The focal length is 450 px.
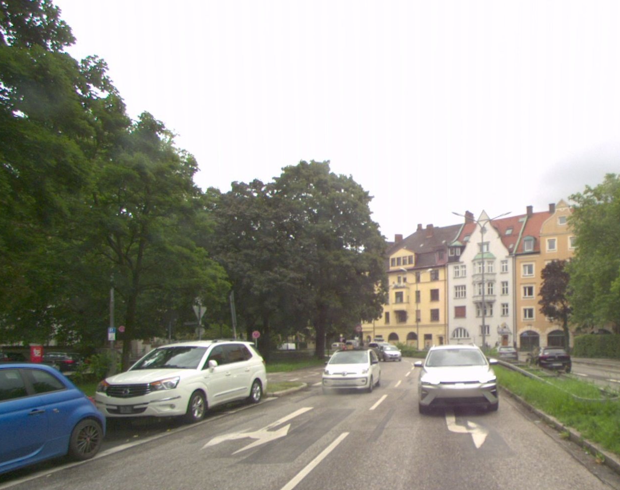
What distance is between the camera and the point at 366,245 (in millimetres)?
37320

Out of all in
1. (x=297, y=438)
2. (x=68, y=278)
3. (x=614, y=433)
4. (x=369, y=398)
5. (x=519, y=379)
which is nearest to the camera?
(x=614, y=433)

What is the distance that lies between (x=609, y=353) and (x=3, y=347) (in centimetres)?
5179

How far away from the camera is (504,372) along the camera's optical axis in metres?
14.4

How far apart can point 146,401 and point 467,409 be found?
636 cm

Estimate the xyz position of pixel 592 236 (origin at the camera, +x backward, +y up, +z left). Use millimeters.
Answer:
(-34367, 1424, -23369)

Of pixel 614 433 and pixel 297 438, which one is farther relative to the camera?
pixel 297 438

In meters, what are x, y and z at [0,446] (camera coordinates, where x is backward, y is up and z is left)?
(-6.10, -2.40, 3.49)

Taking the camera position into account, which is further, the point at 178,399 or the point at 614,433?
the point at 178,399

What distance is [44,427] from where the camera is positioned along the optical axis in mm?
6737

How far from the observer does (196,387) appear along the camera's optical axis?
10.4m

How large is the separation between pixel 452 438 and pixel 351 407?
5.14 metres

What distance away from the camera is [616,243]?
108 ft

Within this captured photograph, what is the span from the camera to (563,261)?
56667 millimetres

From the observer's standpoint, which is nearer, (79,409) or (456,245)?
(79,409)

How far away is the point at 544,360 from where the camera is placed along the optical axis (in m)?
19.5

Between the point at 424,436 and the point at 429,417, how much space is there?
7.04 ft

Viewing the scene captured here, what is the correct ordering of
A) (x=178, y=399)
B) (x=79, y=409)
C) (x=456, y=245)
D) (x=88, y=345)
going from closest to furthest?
(x=79, y=409), (x=178, y=399), (x=88, y=345), (x=456, y=245)

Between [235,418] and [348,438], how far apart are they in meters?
4.16

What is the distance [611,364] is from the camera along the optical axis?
23.3 metres

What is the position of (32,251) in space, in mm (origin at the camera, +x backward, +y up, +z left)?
(-11860, -314, 5607)

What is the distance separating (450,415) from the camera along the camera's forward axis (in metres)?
9.47

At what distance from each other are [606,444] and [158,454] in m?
6.93
